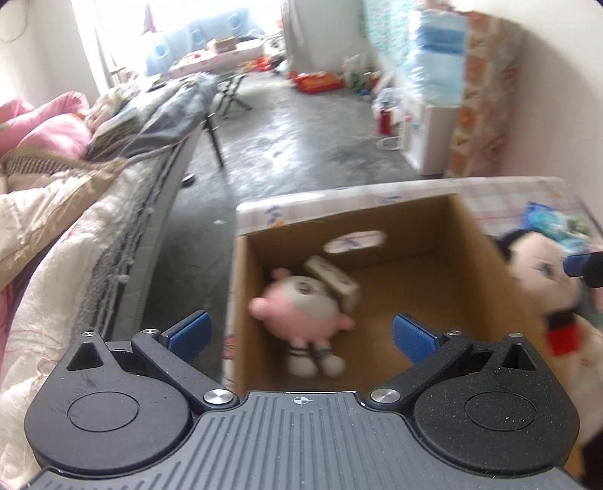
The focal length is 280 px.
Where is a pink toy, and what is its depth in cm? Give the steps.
Pixel: (296, 308)
Edge pixels: (270, 284), (342, 372)
Apparent size = √((342 - 270)² + (372 - 284)²) = 114 px
Real size ≈ 13.1 cm
Depth = focal length × real size / apparent size = 280 × 13.1 / 114 = 32.2 cm
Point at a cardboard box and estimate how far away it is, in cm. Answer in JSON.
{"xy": [436, 269], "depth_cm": 38.2}
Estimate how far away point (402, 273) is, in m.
0.390
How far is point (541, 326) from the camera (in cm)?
18.7
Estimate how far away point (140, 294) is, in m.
0.605
